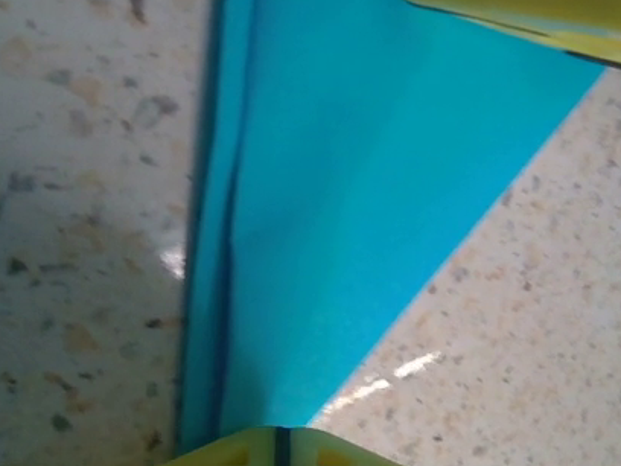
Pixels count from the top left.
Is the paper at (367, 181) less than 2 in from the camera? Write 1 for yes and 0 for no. 0
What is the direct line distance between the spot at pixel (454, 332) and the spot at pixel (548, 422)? Close to 2.7 in.
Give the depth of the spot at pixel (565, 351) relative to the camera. Somewhere near 6.5 in.
